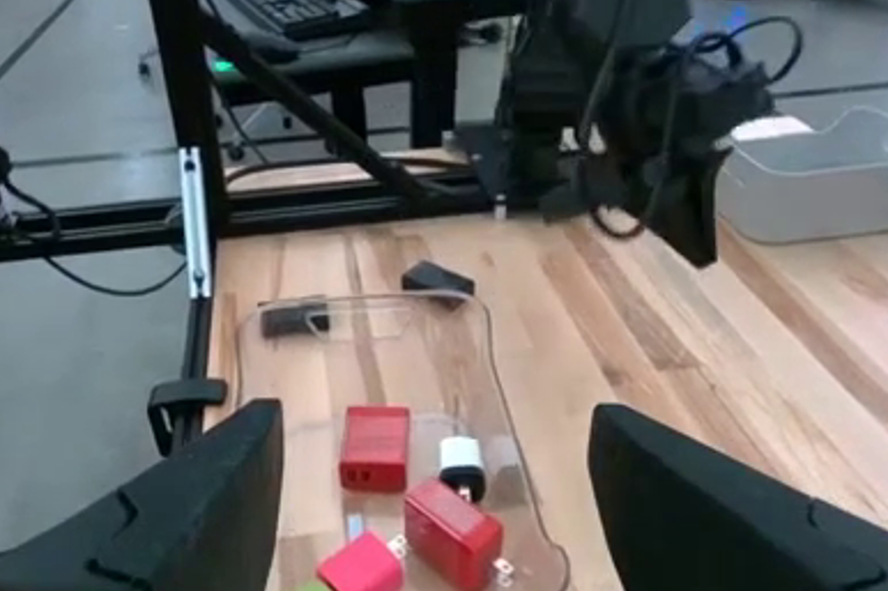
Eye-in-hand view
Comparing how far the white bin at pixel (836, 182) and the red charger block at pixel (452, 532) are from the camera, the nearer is the red charger block.
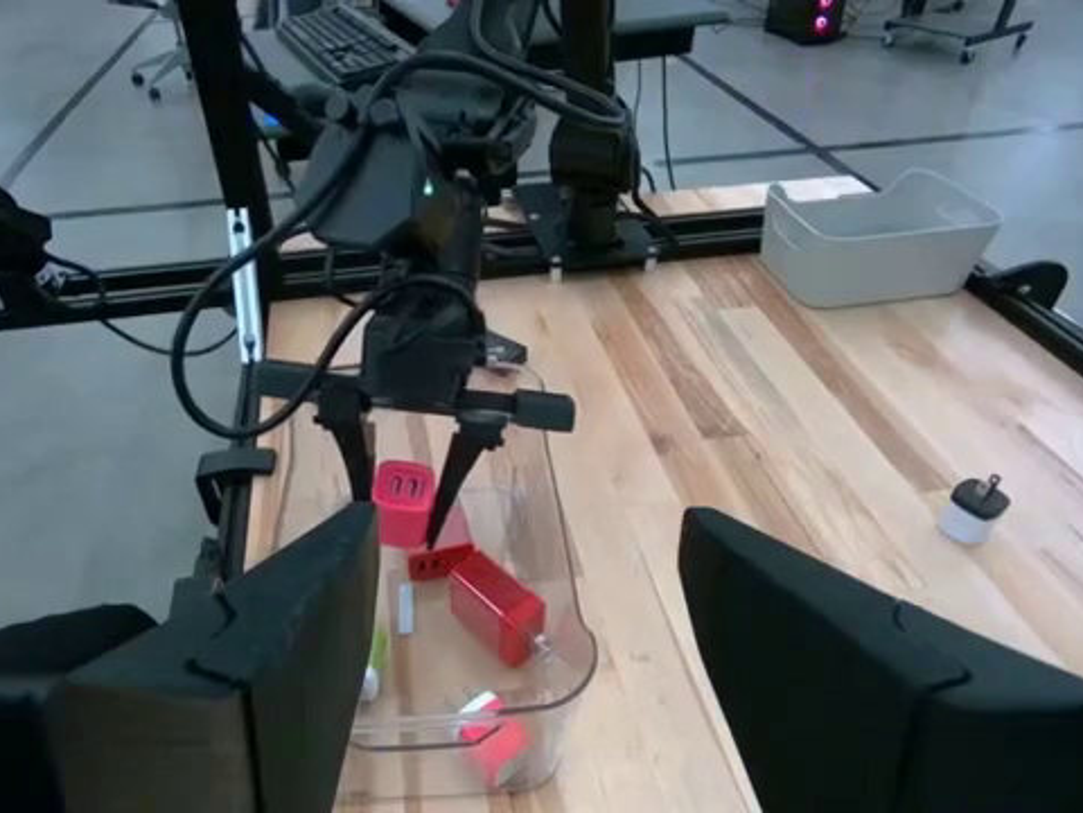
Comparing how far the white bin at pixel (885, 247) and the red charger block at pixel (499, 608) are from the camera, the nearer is the red charger block.
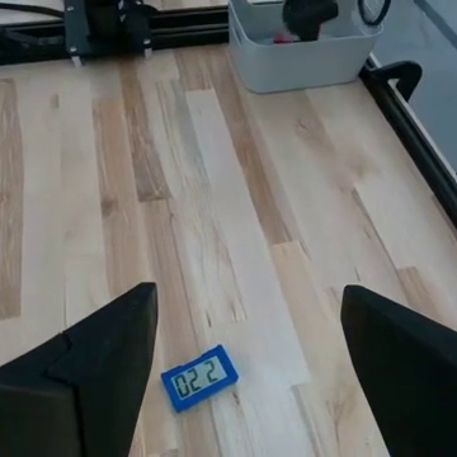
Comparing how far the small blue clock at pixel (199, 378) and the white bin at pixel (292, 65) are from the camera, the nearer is the small blue clock.
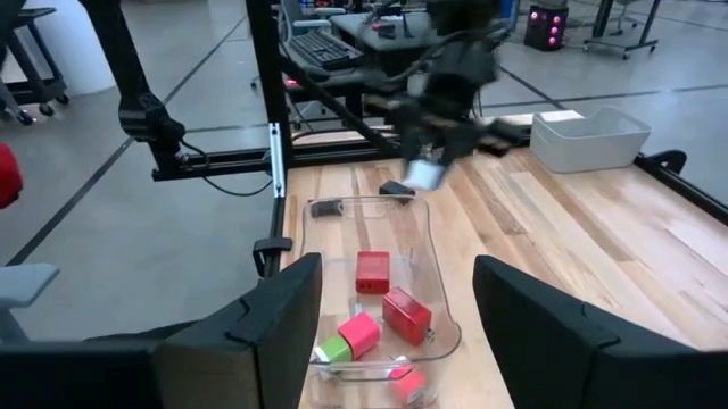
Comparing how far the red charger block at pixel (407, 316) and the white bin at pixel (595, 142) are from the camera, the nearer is the red charger block.
